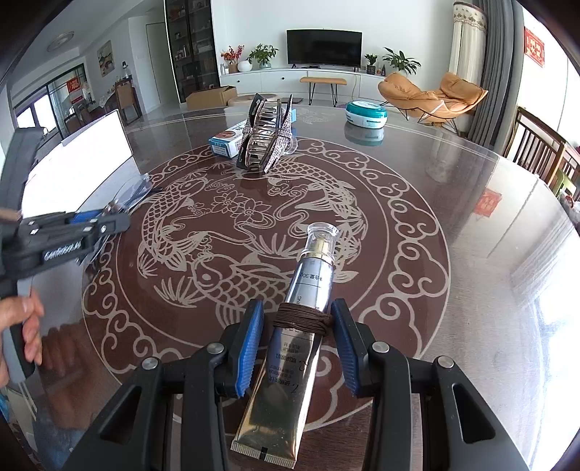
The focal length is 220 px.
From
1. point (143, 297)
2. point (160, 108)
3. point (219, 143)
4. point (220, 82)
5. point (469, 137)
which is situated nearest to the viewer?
point (143, 297)

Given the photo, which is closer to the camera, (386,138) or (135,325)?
(135,325)

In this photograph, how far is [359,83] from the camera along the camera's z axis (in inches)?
76.30

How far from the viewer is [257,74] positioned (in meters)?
2.14

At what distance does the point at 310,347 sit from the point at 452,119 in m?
2.14

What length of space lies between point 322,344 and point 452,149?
1.325ft

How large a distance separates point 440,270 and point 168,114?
12.372 ft

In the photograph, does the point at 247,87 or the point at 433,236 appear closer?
the point at 433,236

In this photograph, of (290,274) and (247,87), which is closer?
(290,274)

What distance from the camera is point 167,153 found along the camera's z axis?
0.974 ft

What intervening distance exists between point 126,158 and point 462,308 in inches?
20.26

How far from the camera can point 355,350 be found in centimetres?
7.7

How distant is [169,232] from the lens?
0.18 m

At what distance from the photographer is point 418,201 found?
20.0cm

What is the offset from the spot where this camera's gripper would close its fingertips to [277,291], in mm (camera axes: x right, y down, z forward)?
(-12, -8, 14)

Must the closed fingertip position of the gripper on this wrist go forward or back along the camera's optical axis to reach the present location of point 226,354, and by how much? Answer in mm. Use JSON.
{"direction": "back", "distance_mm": 53}

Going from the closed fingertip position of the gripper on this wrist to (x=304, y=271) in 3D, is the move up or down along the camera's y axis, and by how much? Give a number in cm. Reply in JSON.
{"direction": "up", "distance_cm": 2.4}

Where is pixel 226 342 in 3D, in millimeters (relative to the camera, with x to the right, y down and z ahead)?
(-28, 39, 84)

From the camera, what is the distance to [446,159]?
0.27 meters

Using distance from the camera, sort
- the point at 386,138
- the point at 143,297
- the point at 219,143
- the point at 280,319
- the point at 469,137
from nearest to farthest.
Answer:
the point at 280,319, the point at 143,297, the point at 219,143, the point at 386,138, the point at 469,137

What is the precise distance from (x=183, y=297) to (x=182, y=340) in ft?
0.10

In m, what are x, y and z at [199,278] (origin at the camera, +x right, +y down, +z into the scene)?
(-0.068, 0.022, 0.151)

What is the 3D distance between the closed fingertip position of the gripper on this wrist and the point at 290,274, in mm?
29

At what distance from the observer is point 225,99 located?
222.0 cm

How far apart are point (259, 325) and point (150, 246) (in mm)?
135

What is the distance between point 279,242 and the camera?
0.17 m

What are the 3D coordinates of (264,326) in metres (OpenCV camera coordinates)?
(-0.018, 0.047, 0.127)
